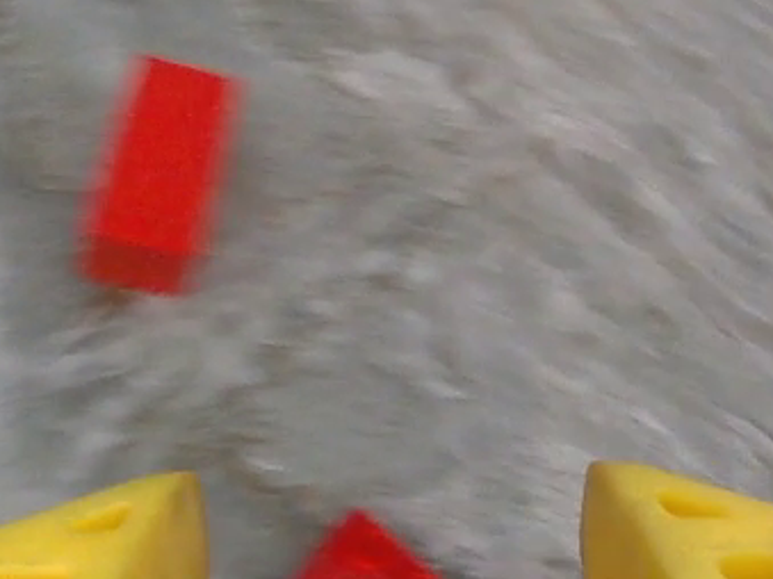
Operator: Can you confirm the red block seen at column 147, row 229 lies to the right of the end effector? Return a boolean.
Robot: false
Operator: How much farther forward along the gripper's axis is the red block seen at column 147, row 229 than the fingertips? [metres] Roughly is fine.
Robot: The red block seen at column 147, row 229 is 0.13 metres ahead.
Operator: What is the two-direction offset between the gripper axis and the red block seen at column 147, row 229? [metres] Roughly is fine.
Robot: It's 0.06 metres to the left and 0.04 metres down in the gripper's frame.
